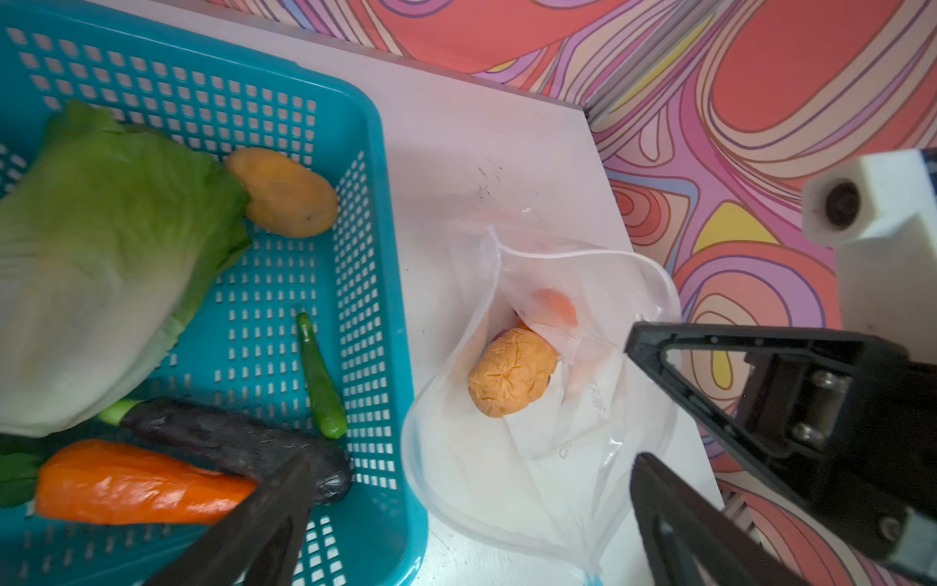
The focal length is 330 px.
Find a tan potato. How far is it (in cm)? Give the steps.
Pixel: (294, 200)
Endpoints: (260, 226), (296, 162)
Size in the image = √((296 - 260)² + (226 - 162)²) = 73 px
Physical size ≈ 6.0 cm
Distance = focal length × physical size / size in the image = 330 × 6.0 / 73 = 27.1 cm
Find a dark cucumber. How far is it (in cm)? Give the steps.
Pixel: (323, 395)
Endpoints: (296, 322), (338, 437)
Size in the image = √((338 - 296)² + (437 - 322)²) = 122 px
Physical size ≈ 9.8 cm
Distance = focal length × physical size / size in the image = 330 × 9.8 / 122 = 26.5 cm
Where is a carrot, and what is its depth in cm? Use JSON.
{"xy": [105, 483], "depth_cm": 19.2}
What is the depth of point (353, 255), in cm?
28.9
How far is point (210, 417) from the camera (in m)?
0.228
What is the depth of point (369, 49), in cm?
46.1
